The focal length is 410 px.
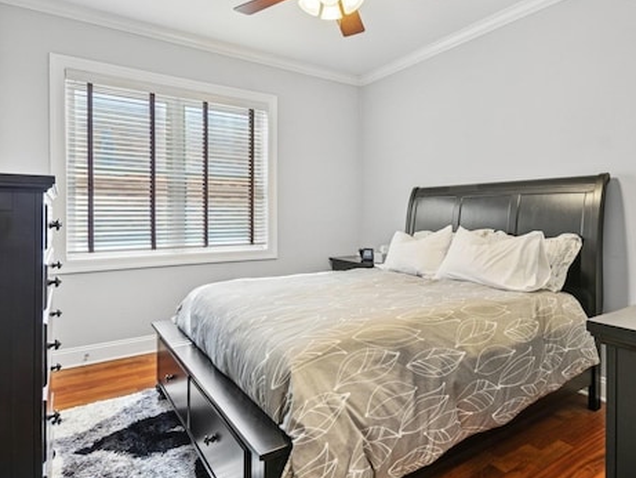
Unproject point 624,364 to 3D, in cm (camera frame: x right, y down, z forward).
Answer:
(67, 27, 88)

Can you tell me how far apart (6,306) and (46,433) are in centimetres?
47

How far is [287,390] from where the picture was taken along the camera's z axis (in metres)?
1.42

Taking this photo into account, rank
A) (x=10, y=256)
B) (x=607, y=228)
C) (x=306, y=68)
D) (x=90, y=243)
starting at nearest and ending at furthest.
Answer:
(x=10, y=256) → (x=607, y=228) → (x=90, y=243) → (x=306, y=68)

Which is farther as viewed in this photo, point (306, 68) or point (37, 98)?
point (306, 68)

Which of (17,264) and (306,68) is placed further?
(306,68)

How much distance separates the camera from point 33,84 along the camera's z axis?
120 inches

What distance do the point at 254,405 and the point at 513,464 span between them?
4.25ft

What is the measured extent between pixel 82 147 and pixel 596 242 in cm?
379

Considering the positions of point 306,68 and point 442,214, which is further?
point 306,68

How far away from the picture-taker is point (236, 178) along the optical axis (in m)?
4.00

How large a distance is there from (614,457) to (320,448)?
798 millimetres

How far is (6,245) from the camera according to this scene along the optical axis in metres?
1.10

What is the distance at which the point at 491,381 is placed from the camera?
1.84m

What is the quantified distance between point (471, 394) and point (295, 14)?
2.94m

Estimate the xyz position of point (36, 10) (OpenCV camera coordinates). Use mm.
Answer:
(-2085, -1700, 3005)

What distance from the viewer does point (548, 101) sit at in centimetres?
290

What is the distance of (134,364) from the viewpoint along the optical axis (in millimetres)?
3310

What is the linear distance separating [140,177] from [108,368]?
1552mm

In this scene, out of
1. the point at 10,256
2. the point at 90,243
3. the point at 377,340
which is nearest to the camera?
the point at 10,256

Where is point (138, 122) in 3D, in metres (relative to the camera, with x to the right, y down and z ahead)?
(-1.53, -1.00, 3.47)

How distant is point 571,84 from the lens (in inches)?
108

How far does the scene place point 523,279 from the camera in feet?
7.92
